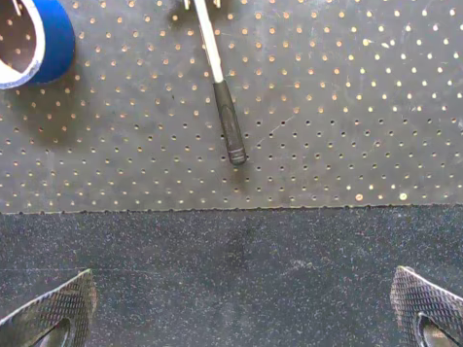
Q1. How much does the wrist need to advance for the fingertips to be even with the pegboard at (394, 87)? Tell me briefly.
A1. Close to 25.2 centimetres.

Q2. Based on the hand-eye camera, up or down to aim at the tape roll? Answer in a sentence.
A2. It has to go up to point at the tape roll.

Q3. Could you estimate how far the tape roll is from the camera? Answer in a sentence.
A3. I'd say 29.9 centimetres.

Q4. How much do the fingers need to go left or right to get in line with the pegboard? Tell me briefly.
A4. Roughly 14.6 centimetres to the right for the pegboard.

